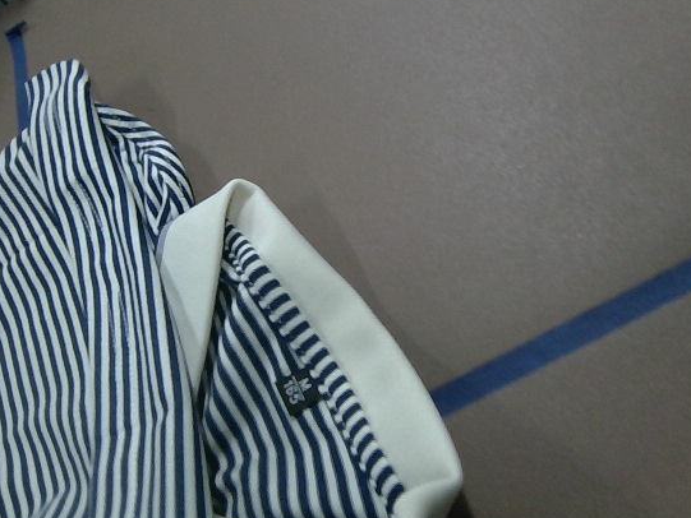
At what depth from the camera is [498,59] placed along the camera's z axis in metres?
0.25

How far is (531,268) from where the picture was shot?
0.20 meters

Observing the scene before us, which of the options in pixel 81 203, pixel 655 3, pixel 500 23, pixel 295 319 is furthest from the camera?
pixel 81 203

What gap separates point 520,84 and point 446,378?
0.12 meters

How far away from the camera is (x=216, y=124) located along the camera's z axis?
292mm

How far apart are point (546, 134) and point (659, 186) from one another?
0.04 m

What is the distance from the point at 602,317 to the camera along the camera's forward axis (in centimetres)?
19.0

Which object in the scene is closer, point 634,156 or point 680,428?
point 680,428

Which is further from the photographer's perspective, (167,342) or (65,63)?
(65,63)

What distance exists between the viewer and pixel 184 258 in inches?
9.06

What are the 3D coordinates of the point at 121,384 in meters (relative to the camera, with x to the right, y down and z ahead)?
(-0.083, 0.047, 0.223)

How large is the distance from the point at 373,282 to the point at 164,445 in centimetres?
9.2

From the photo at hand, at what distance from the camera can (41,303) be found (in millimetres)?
268

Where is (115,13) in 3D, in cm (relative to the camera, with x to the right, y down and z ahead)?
(-14.1, -15.1, 36.4)

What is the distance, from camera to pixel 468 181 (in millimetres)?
227

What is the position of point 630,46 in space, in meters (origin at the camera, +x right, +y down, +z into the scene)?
(0.111, -0.083, 0.225)

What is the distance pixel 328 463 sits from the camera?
0.19 m

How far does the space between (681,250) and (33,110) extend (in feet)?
1.01

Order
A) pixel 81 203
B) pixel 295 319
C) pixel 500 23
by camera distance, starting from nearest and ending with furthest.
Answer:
1. pixel 295 319
2. pixel 500 23
3. pixel 81 203

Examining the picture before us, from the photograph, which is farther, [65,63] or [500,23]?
[65,63]

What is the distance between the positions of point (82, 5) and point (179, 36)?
9.9cm

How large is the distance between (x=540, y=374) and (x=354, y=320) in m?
0.06

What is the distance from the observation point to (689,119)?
0.672 ft
